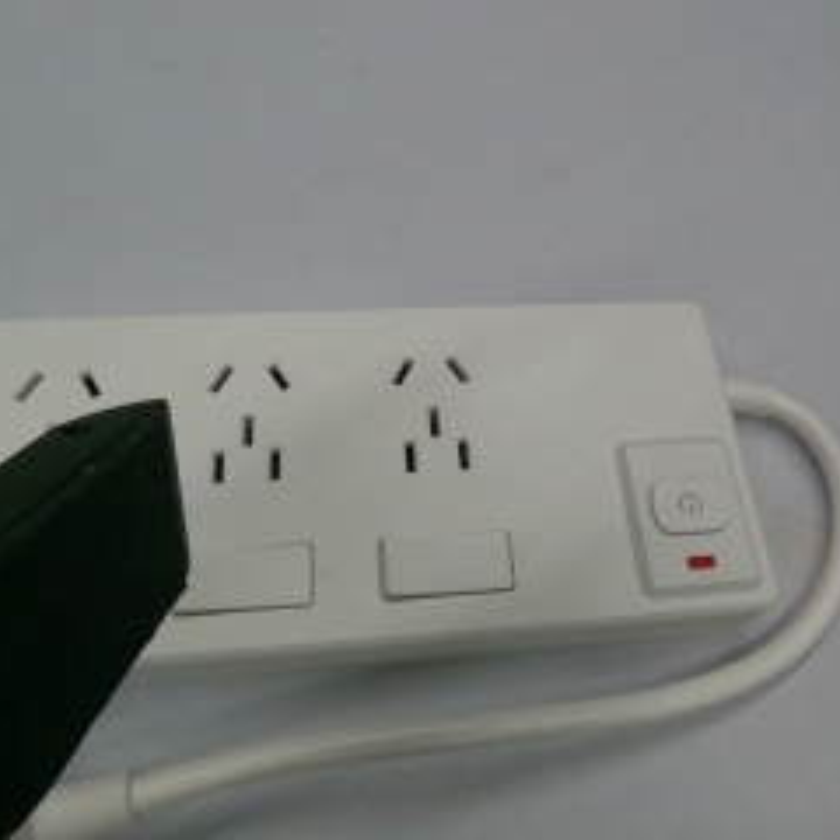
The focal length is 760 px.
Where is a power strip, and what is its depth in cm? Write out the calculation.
Position in the image: (467, 481)
Edge pixels: (265, 317), (274, 667)
Apparent size = √((274 − 265)² + (667 − 317)²) = 350 px
Real size ≈ 8.6 cm
Depth = focal length × real size / apparent size = 760 × 8.6 / 350 = 18.7 cm
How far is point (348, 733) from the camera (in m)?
0.152
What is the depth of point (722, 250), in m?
0.250
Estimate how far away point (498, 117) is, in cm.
27.0
